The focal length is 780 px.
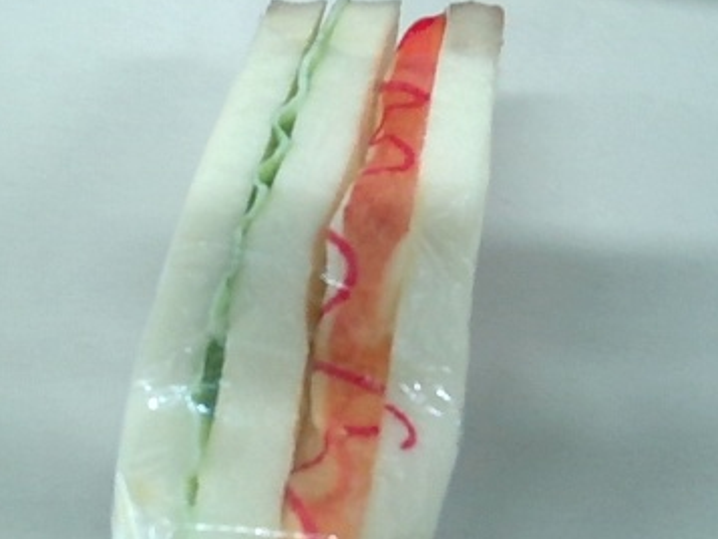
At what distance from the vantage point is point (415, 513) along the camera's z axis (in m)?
0.100

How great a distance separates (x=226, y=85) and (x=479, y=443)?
0.430ft

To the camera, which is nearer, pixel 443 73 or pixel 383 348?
pixel 383 348

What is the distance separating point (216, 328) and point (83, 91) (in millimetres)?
137

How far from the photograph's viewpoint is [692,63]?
0.220 metres

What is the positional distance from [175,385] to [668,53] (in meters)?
0.174

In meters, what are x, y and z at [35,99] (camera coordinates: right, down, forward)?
(-0.092, -0.048, 0.221)

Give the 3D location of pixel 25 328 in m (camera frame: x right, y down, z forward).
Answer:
(-0.102, 0.018, 0.234)

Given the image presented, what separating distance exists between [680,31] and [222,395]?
0.576 feet

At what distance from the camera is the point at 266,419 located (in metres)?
0.103

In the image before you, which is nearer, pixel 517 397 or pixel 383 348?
pixel 383 348

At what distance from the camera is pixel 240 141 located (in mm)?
128

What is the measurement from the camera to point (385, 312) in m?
0.108

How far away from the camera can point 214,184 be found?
124 millimetres

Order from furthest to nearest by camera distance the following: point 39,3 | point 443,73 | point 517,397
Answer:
point 517,397 > point 39,3 > point 443,73

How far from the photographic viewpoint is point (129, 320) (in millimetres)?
234

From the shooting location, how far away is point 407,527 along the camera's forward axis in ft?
0.328

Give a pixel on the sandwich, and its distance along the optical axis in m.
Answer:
(306, 399), 0.105 m
